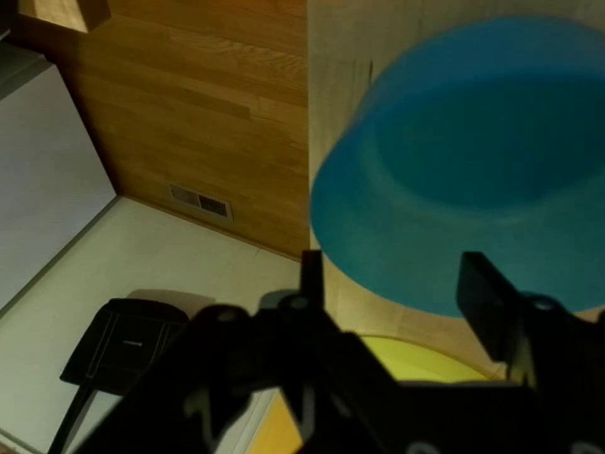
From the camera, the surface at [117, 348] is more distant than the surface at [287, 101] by 1.0 feet.
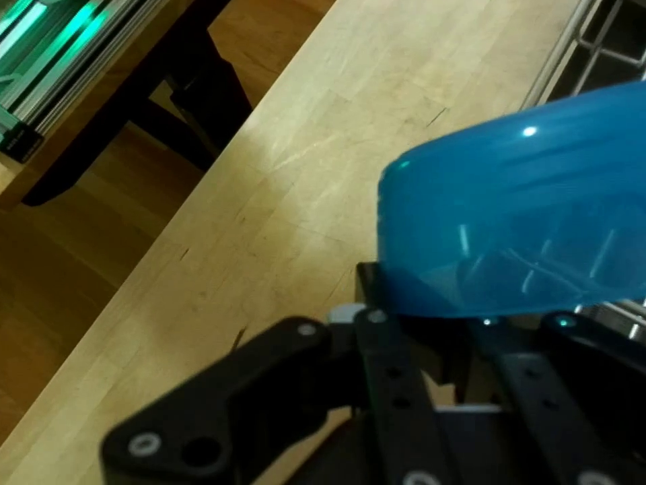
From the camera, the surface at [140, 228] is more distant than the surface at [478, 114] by 3.2 feet.
